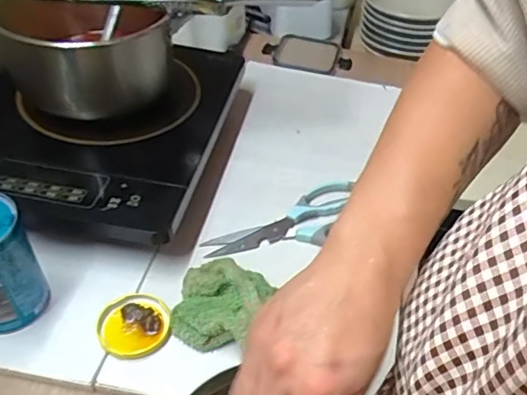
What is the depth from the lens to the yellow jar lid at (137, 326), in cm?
49.5
